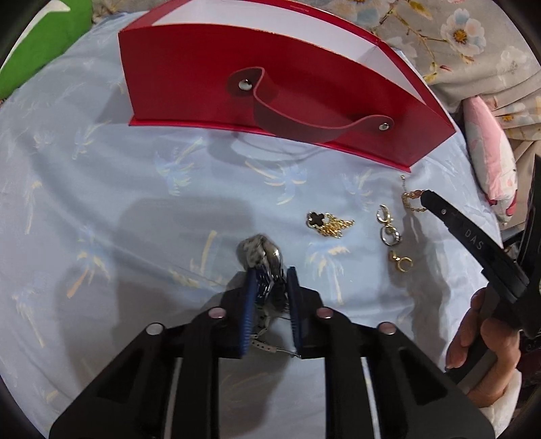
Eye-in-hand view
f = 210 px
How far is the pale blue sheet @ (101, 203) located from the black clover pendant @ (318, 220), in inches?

It comes to 6.5 in.

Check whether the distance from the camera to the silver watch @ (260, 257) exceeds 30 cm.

no

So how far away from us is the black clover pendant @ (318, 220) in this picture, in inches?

Its depth is about 6.1 in.

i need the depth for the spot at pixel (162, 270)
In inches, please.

It's about 4.5 in away.

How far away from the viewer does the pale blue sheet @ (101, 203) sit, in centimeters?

Around 11.4 cm.

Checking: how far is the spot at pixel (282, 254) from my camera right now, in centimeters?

Looks like 14.0 cm.

